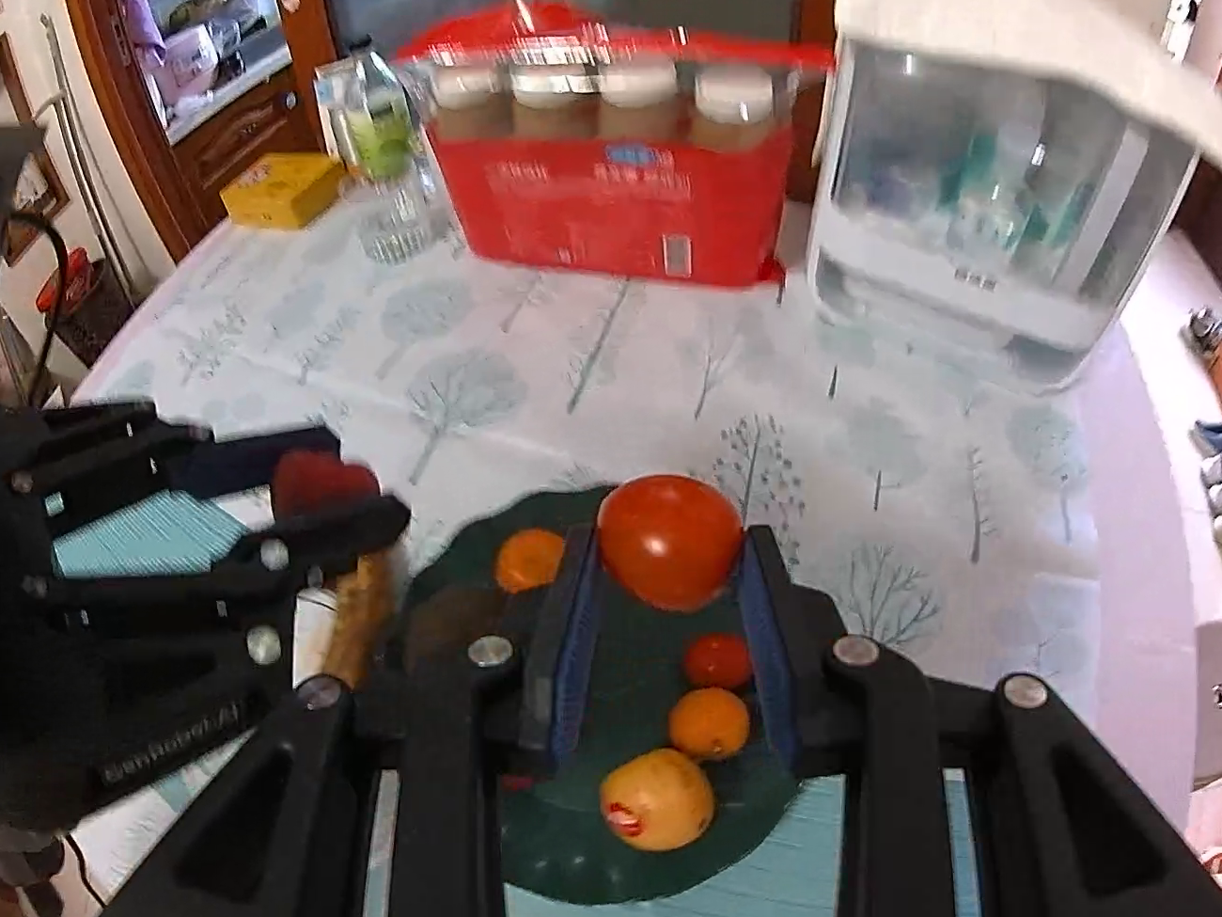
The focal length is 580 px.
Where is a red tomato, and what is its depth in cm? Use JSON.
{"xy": [670, 540], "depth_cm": 11.1}
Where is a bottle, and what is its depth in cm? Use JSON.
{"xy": [377, 121], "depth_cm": 53.6}
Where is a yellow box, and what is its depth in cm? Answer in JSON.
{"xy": [283, 192], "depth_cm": 55.4}
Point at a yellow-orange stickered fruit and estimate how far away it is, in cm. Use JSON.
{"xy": [659, 798], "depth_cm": 20.6}
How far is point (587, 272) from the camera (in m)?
0.501
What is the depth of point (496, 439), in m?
0.394
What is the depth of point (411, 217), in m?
0.517
